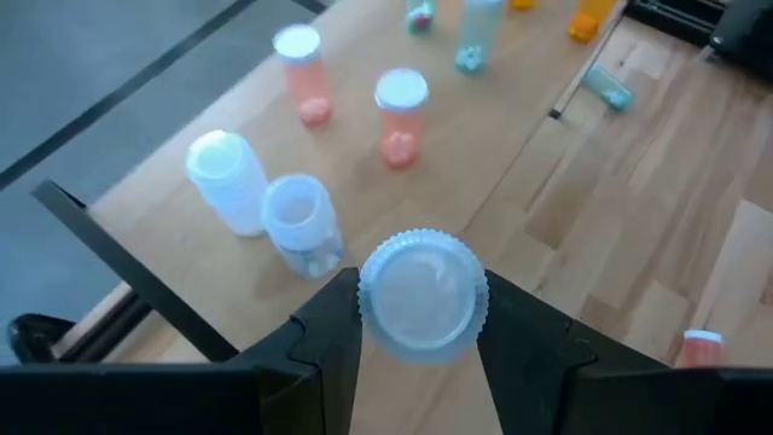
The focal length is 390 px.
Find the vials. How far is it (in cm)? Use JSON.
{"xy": [303, 224], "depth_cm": 17.2}
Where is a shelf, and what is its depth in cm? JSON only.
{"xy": [507, 110], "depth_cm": 27.3}
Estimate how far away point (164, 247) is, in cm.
22.9
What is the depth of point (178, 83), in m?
1.58
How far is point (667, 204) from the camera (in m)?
0.41
